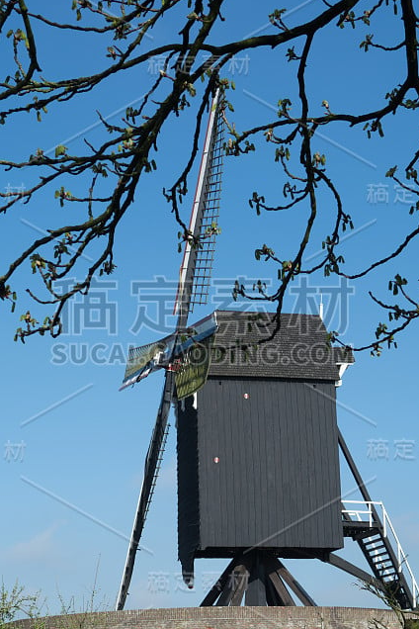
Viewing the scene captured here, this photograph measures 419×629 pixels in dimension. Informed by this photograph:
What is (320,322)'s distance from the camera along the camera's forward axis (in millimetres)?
22919

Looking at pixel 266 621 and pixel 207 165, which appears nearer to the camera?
pixel 266 621

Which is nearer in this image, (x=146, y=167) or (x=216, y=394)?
(x=146, y=167)

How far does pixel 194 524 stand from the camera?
2147cm

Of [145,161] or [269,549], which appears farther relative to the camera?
[269,549]

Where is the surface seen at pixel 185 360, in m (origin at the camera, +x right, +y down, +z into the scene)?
(-0.53, 1.01, 22.30)

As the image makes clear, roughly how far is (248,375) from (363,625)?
219 inches

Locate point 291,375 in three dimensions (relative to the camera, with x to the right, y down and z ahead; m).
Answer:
(1.76, 1.32, 22.00)

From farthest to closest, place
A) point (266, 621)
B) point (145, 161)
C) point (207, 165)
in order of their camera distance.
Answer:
point (207, 165), point (266, 621), point (145, 161)

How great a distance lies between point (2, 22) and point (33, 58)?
0.29 meters

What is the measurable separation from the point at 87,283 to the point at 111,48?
1.34m

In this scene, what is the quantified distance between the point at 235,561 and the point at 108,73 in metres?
17.5

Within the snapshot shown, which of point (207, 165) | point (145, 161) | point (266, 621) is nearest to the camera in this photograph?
point (145, 161)

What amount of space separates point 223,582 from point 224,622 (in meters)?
2.41

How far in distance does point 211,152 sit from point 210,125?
0.72 meters

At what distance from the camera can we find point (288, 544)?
21.3m

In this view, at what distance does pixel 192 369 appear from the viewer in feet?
72.1

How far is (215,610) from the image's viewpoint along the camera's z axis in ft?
63.8

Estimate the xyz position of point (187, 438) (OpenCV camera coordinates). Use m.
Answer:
(-0.49, 2.74, 22.42)

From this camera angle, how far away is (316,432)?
21948 mm

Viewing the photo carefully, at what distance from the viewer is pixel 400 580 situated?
70.8 ft

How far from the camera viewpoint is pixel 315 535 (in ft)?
70.3

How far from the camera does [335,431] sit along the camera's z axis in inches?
872
